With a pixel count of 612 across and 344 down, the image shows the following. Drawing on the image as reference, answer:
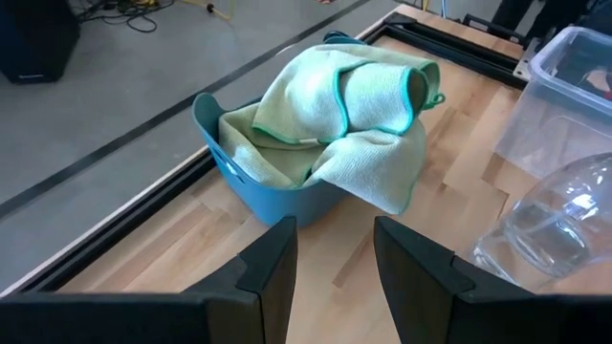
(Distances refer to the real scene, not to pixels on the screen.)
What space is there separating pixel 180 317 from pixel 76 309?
12 mm

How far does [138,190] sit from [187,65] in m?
1.027

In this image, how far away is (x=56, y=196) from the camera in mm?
1378

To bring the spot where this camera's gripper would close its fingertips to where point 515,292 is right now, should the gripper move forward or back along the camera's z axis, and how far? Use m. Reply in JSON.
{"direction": "back", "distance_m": 0.051}

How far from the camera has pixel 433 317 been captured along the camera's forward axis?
6.6 centimetres

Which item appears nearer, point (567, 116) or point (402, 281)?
point (402, 281)

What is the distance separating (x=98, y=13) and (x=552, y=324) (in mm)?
3171

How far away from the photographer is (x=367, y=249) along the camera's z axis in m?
0.384

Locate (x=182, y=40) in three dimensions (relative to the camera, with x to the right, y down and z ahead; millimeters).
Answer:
(-920, -977, 2237)

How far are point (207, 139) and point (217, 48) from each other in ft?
6.970

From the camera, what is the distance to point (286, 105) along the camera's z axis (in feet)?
1.325

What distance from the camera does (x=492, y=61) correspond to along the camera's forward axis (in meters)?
0.650

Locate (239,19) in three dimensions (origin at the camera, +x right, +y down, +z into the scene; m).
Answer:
(-0.555, -1.248, 2.473)

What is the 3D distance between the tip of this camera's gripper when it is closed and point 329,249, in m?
0.282

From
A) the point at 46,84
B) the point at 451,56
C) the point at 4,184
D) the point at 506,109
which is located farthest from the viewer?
the point at 46,84

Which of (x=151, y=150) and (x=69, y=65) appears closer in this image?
(x=151, y=150)

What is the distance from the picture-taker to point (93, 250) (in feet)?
1.147

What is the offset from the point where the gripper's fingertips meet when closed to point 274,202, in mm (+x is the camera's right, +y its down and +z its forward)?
(-44, 9, 205)

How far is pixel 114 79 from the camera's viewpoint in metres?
1.919

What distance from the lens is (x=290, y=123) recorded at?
390mm

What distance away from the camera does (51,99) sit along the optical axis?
177.1 centimetres

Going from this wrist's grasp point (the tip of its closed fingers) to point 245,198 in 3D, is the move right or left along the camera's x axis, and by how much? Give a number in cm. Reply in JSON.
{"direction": "left", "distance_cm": 8.7}

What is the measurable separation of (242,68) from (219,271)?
2.174m

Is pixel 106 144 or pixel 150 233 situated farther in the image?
pixel 106 144

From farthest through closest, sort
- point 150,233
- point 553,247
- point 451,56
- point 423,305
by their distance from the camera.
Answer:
point 451,56, point 150,233, point 553,247, point 423,305

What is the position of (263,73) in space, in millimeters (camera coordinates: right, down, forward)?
(-298, -672, 2042)

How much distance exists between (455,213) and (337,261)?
18.3 cm
